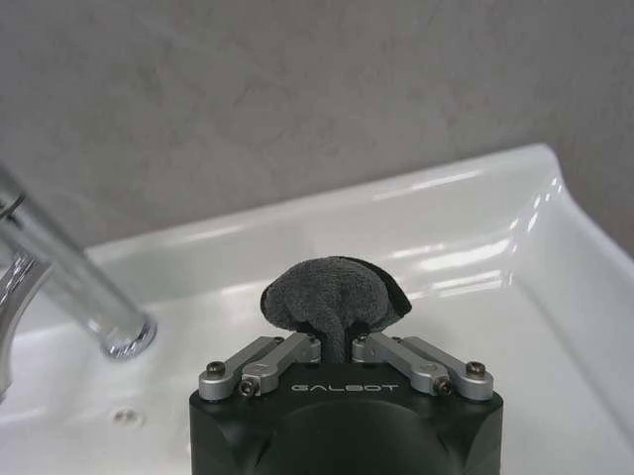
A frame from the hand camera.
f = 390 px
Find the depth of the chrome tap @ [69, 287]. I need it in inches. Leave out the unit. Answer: 11.3
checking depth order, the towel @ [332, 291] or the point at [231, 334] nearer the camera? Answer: towel @ [332, 291]
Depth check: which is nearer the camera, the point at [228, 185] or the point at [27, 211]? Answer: point at [27, 211]
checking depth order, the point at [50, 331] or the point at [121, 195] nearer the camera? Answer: point at [121, 195]
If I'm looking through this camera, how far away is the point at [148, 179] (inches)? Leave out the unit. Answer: 12.9
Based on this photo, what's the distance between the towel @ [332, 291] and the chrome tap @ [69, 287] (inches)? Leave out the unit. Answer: 8.6
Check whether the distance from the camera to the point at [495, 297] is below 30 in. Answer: Yes.
